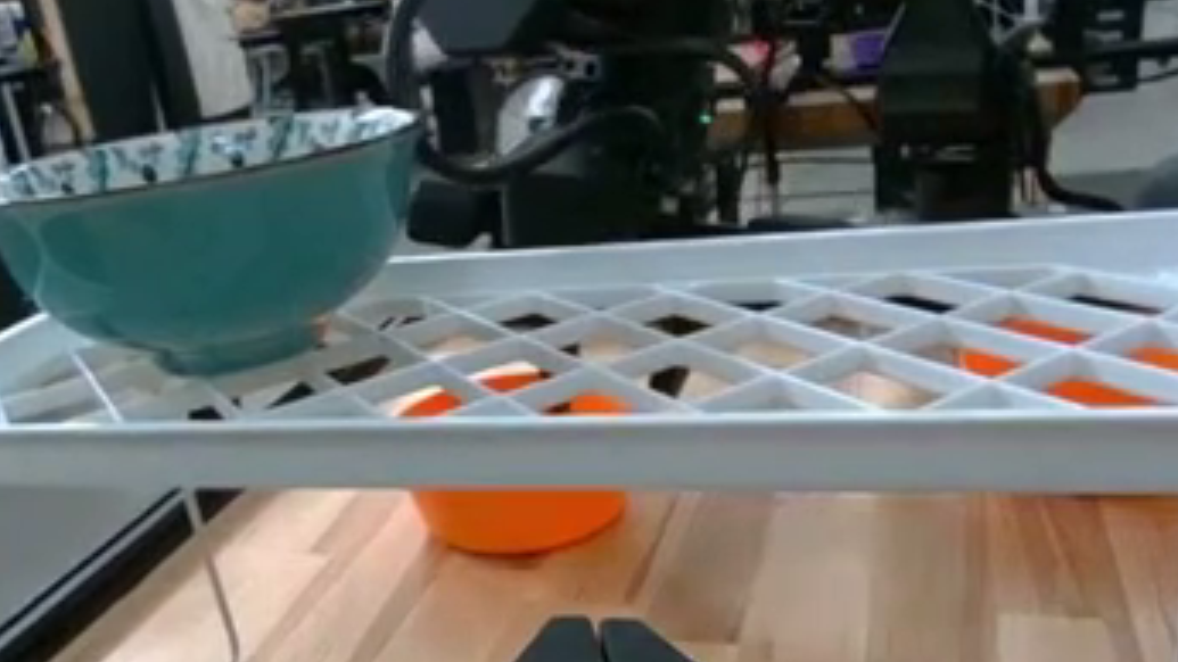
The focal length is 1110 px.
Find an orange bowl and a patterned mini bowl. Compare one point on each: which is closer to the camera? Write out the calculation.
Orange bowl: pixel (489, 523), depth ≈ 46.0 cm
Patterned mini bowl: pixel (196, 237), depth ≈ 25.7 cm
Comparison: 25.7 < 46.0
Answer: patterned mini bowl
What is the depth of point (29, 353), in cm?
31.0
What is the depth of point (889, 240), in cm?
30.0
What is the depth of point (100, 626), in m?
0.452
